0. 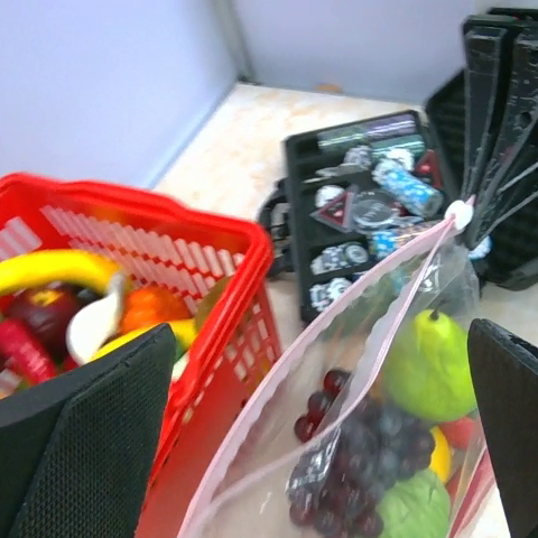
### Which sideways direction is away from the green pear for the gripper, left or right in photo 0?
left

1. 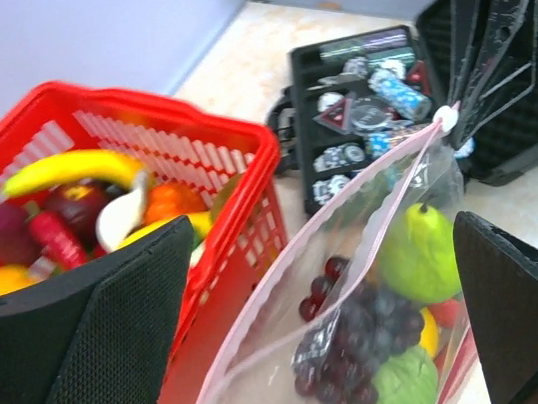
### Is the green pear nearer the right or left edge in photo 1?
right

